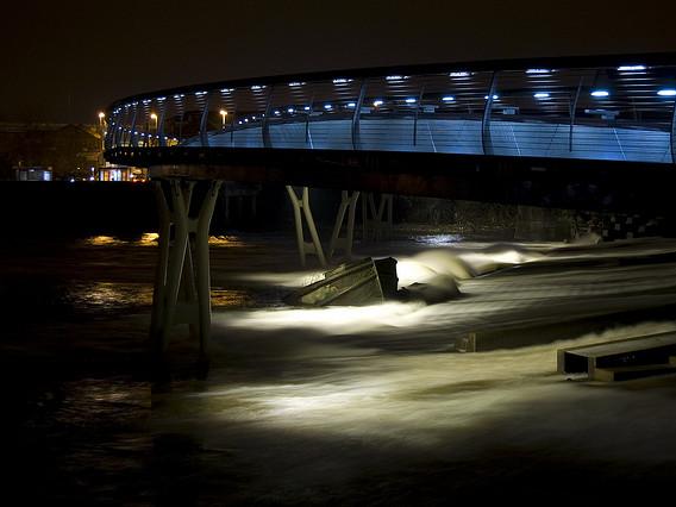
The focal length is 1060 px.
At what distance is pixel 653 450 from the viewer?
37.7ft

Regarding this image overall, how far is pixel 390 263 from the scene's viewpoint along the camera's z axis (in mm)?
27511

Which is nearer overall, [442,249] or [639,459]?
[639,459]

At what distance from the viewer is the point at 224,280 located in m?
35.4

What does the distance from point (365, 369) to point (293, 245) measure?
36.5 metres

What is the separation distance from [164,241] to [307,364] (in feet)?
14.5

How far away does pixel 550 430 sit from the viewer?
41.2 feet

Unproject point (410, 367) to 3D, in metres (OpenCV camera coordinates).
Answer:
(1.19, 1.88, 17.51)

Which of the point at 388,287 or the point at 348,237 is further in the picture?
the point at 348,237

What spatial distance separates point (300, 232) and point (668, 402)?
91.3 feet

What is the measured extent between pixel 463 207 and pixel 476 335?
60273 millimetres

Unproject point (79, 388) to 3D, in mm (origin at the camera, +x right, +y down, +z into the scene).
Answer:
(-4255, 2221, 17468)

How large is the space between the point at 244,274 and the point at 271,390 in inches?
841

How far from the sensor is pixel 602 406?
12989 mm

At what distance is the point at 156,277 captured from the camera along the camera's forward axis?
21169mm

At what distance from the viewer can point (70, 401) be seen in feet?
54.1

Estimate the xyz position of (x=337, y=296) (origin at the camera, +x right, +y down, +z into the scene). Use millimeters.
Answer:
(-15, 1089, 26610)

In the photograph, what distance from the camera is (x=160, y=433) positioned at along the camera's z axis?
46.5 ft

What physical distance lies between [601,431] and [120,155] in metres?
18.7

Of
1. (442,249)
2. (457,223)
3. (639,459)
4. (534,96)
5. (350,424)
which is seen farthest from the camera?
(457,223)

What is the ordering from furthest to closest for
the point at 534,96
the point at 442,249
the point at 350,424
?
the point at 442,249 > the point at 534,96 > the point at 350,424

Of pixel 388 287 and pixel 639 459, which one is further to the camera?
pixel 388 287

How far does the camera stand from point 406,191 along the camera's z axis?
14731 mm
